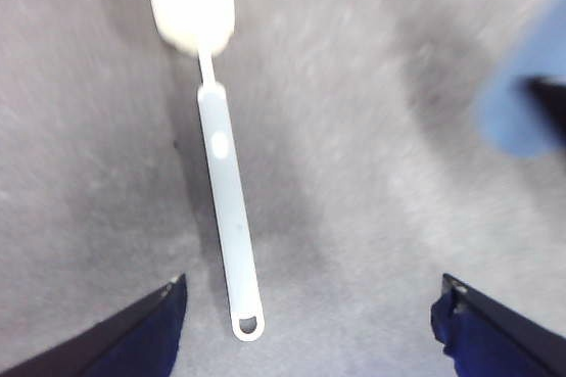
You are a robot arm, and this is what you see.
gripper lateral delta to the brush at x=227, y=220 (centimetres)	5.5 to the left
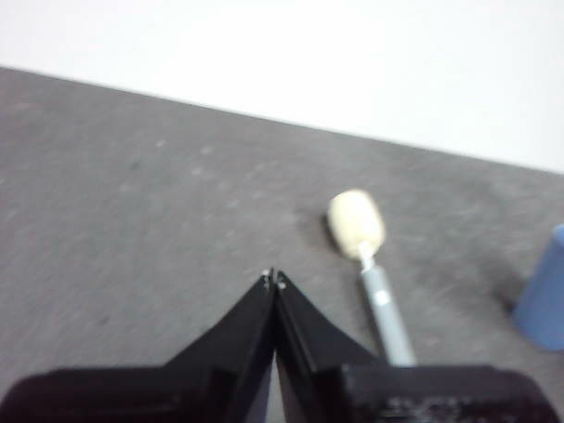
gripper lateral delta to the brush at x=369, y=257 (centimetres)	9.7 to the right
